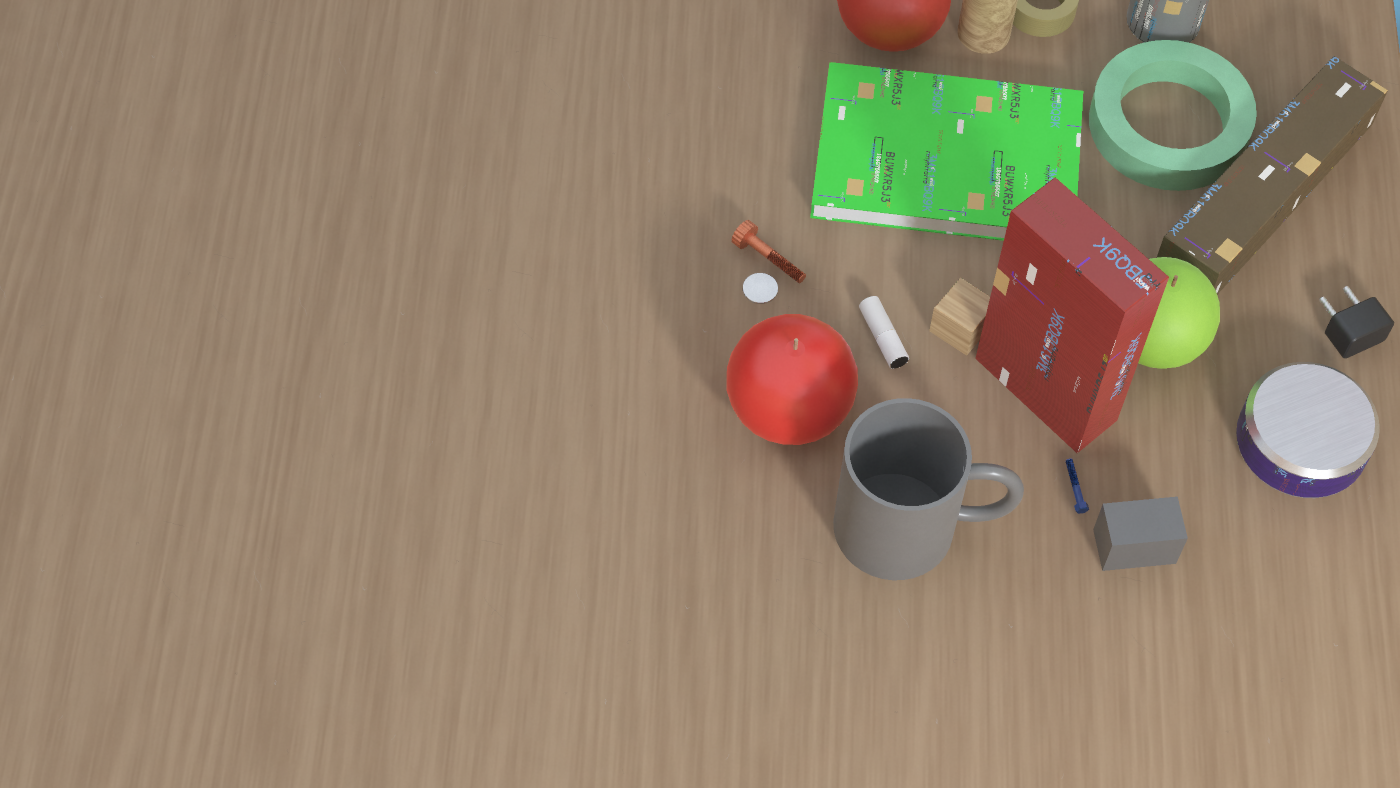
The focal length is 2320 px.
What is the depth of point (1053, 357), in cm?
144.0
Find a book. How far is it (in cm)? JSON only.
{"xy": [940, 149], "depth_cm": 158.8}
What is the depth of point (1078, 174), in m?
1.580
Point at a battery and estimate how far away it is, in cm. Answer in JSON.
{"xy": [884, 332], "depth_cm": 151.8}
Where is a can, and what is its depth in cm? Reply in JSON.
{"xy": [1307, 429], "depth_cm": 146.4}
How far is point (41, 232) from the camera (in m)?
1.561
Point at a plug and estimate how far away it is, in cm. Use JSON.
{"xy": [1357, 325], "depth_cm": 151.4}
